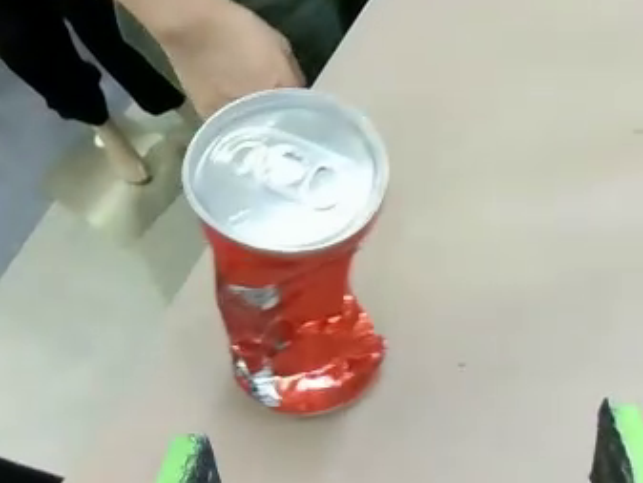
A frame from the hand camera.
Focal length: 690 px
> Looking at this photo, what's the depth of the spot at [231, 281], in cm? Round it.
Measured from the camera, the spot at [231, 281] is 19 centimeters away.
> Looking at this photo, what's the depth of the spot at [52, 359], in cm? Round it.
Measured from the camera, the spot at [52, 359] is 134 centimeters away.
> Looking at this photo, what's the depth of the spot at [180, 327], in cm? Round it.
Measured from the camera, the spot at [180, 327] is 30 centimeters away.
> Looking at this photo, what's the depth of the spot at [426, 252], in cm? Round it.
Measured from the camera, the spot at [426, 252] is 29 centimeters away.
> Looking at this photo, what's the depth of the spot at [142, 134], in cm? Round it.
Measured from the camera, the spot at [142, 134] is 162 centimeters away.
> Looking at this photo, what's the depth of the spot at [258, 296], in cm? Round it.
Measured from the camera, the spot at [258, 296] is 20 centimeters away.
